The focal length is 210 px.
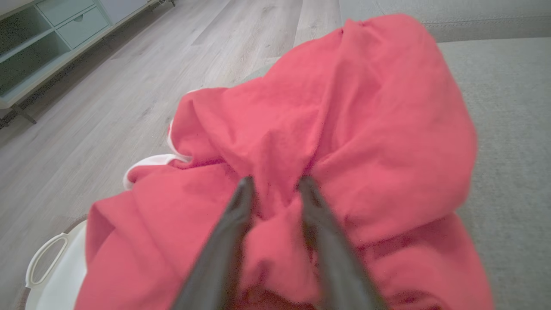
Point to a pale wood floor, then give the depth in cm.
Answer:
[129,86], 121.2 cm

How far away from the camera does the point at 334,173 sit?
0.313 feet

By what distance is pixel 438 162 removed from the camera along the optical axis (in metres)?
0.078

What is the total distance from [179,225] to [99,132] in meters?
1.189

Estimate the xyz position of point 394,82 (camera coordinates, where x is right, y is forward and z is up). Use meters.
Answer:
(0.057, 0.098, 0.039)

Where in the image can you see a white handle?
[45,258]

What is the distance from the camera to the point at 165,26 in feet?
6.048

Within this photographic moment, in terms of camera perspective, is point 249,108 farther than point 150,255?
Yes

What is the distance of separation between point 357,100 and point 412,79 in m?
0.025

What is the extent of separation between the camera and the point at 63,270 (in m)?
0.437

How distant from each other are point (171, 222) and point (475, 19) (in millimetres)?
541

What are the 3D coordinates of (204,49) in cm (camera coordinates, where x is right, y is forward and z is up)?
(-45.5, 132.7, 73.6)

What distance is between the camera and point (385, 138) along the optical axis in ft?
0.279

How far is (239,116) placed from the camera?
0.126 meters

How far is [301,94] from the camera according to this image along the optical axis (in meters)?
0.120

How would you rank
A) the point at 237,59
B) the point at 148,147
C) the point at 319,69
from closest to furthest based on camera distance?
the point at 319,69 → the point at 148,147 → the point at 237,59

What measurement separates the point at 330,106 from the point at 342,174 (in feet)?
0.113

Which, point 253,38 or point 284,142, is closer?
point 284,142

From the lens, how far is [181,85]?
1089 mm
